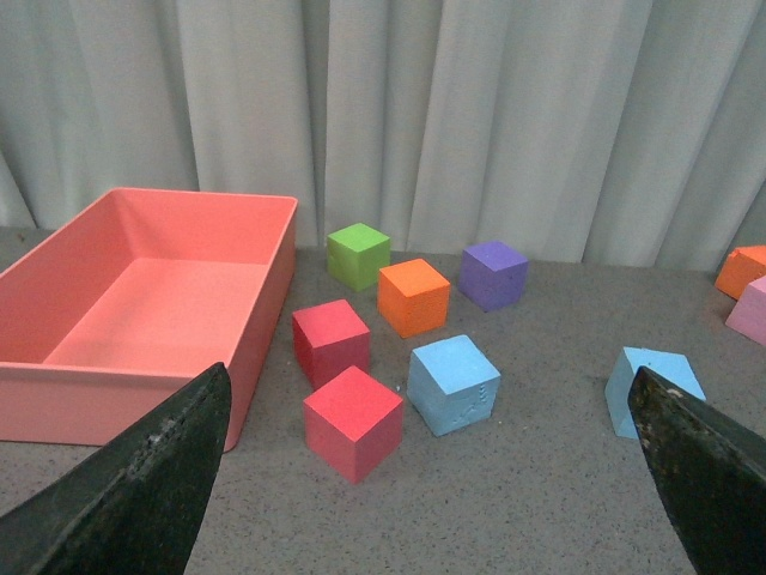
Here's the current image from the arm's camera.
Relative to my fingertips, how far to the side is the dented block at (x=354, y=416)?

It comes to 3.1 cm to the left.

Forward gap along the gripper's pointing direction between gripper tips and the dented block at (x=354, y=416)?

It's 19.8 cm.

